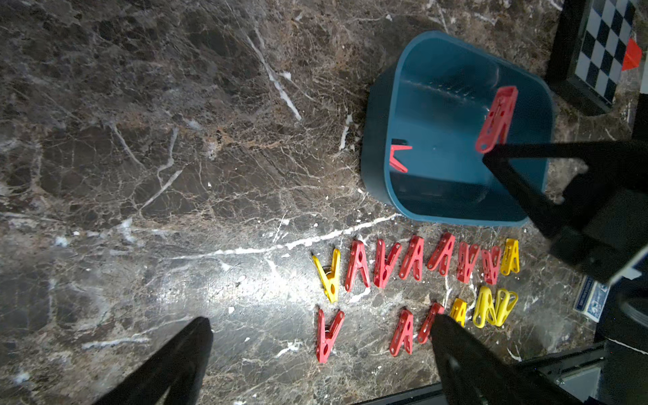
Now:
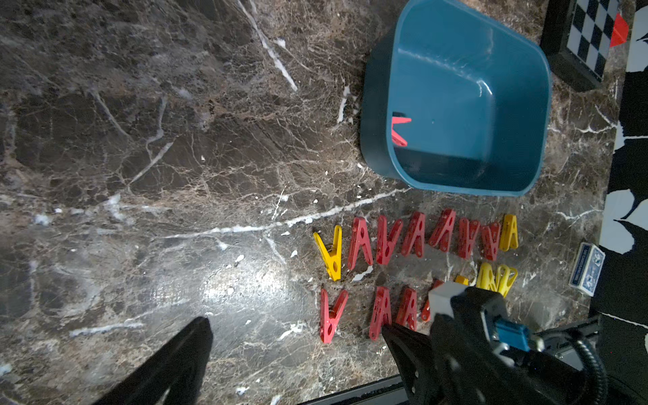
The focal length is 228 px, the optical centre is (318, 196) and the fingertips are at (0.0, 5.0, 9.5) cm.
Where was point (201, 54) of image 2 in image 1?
[211, 88]
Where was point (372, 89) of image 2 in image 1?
[374, 117]
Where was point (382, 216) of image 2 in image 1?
[381, 240]
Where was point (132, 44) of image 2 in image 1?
[147, 80]
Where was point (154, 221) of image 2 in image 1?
[162, 243]
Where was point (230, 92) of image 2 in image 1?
[237, 123]
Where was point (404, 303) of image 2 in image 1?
[401, 325]
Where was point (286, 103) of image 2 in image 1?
[289, 131]
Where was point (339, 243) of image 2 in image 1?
[337, 266]
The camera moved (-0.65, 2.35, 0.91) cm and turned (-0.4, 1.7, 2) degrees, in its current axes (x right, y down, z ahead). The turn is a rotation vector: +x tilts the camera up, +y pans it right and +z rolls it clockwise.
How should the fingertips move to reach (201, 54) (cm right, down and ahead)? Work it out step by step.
In image 1: (211, 88)
Lens distortion: small
Corrected for the turn = (211, 88) rotated by (0.4, -1.7, -2) degrees = (198, 88)
Shift in y = 88 - 54 = 34 px
Pixels from centre = 88 - 196 = -108 px
Depth = (focal length × move down - pixels from centre × move ahead) / shift = (228 × 2.35 - (-108) × 0.91) / 34 = (535.8 - (-98.28)) / 34 = 634.08 / 34 = 18.6 cm
Right of the camera ≈ -9.5 cm
Down from the camera ≈ -10.9 cm
From the fingertips = (right, down, depth) - fingertips = (-9.5, -10.9, 18.6) - (0.0, 5.0, 9.5) = (-9.5, -15.9, 9.1) cm
Between the fingers? no
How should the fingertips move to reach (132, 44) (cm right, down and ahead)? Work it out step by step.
In image 1: (147, 80)
Lens distortion: small
Corrected for the turn = (147, 80) rotated by (0.4, -1.7, -2) degrees = (131, 82)
Shift in y = 82 - 44 = 38 px
Pixels from centre = 82 - 196 = -114 px
Depth = (focal length × move down - pixels from centre × move ahead) / shift = (228 × 2.35 - (-114) × 0.91) / 38 = (535.8 - (-103.74)) / 38 = 639.54 / 38 = 16.8 cm
Right of the camera ≈ -13.8 cm
Down from the camera ≈ -10.6 cm
From the fingertips = (right, down, depth) - fingertips = (-13.8, -10.6, 16.8) - (0.0, 5.0, 9.5) = (-13.8, -15.6, 7.3) cm
Between the fingers? no
